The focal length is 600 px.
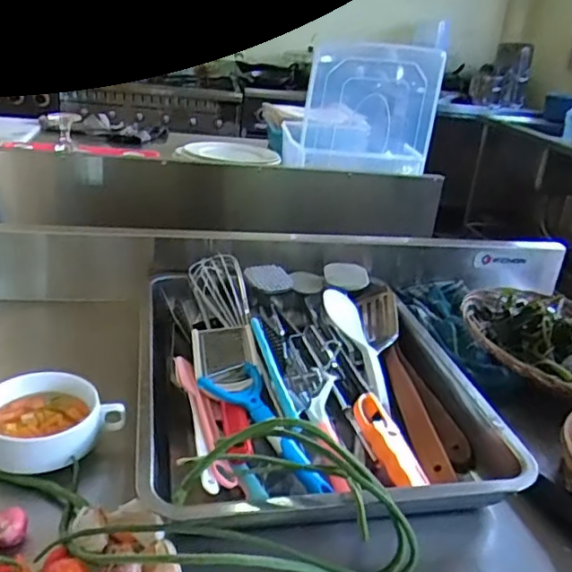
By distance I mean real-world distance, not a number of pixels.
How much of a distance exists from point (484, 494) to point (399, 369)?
218 millimetres

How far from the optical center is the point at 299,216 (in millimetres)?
2117

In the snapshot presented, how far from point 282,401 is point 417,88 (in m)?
0.904

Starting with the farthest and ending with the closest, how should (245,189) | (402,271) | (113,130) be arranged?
(245,189)
(113,130)
(402,271)

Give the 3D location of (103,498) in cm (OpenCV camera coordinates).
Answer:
(-17.2, 20.1, 56.6)

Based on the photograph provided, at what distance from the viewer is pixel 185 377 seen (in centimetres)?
61.0

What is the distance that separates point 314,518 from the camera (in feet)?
1.605

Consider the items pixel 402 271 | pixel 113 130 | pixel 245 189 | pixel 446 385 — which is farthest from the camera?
pixel 245 189

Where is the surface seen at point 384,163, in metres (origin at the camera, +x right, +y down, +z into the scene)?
(0.219, -0.273, 1.337)

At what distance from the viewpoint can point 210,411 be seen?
57.4 cm

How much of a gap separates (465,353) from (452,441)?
0.556 ft

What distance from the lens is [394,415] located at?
64.2 centimetres

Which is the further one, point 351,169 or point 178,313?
point 351,169

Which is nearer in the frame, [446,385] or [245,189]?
[446,385]

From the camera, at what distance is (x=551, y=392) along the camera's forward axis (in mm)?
662

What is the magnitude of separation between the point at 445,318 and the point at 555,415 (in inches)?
7.82

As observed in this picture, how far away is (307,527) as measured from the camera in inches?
20.11

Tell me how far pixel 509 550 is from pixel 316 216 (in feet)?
5.130

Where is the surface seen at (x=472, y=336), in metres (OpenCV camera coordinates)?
(0.232, 0.063, 0.747)

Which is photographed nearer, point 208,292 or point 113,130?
point 208,292

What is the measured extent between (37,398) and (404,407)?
375 millimetres

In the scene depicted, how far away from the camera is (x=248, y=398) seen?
56.8cm

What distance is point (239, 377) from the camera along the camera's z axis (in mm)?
605
